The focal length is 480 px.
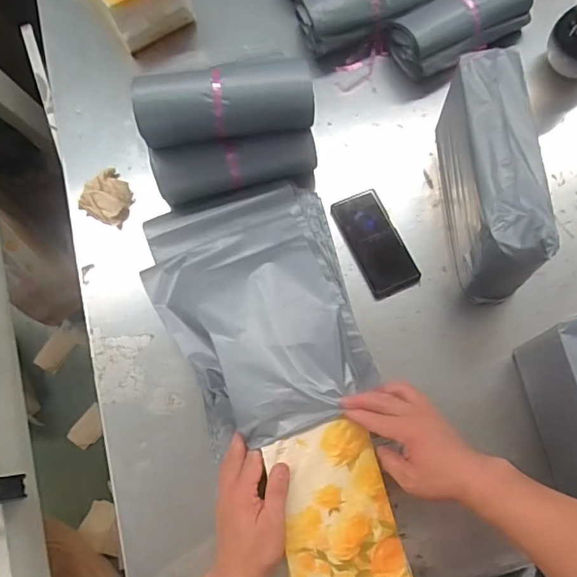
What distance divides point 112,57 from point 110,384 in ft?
1.882

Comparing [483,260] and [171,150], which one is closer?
[483,260]

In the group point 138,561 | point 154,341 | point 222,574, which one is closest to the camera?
point 222,574

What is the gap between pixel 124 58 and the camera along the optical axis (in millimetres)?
900

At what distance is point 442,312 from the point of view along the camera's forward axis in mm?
700

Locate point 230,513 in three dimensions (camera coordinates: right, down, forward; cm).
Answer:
(-6.3, 24.9, 50.7)

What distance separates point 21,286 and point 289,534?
105.9 centimetres

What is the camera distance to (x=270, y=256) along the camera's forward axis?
2.104 ft

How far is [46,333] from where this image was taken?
163.4cm

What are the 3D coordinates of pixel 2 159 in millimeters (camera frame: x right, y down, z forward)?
(-825, -363, 1534)

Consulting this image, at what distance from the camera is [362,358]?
653mm

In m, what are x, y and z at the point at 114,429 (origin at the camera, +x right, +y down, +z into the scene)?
(-0.234, 0.196, 0.656)

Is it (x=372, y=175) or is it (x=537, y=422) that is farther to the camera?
(x=372, y=175)

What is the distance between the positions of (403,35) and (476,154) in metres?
0.291

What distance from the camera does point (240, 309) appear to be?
60.5 cm

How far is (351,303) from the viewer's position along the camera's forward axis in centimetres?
69.7

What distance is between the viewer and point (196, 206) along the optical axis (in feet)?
2.513

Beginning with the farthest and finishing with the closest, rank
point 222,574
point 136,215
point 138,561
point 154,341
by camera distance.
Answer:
point 136,215
point 154,341
point 138,561
point 222,574

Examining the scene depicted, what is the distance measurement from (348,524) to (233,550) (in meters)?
0.129

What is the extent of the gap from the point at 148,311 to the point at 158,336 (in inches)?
1.58

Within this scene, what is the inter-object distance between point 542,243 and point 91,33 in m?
0.830

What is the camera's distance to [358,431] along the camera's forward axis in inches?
21.11

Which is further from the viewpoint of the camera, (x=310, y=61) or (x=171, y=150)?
(x=310, y=61)
